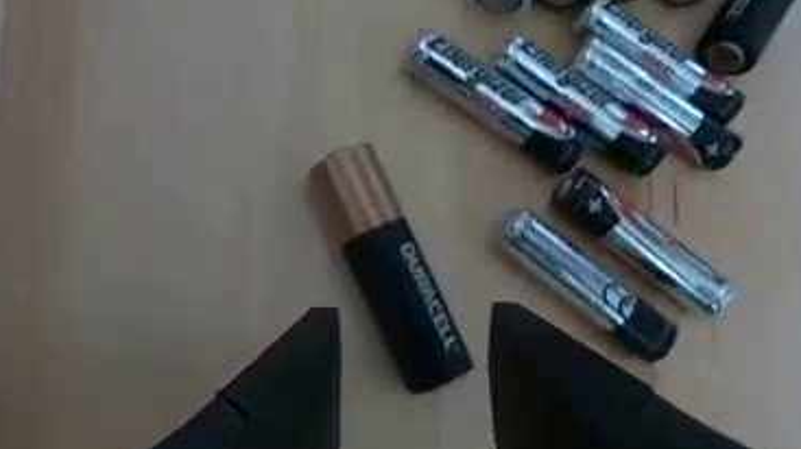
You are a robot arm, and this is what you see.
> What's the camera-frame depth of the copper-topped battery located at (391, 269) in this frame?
13.6 cm
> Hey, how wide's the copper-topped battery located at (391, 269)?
1.4 cm
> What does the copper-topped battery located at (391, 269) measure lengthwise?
5.0 cm
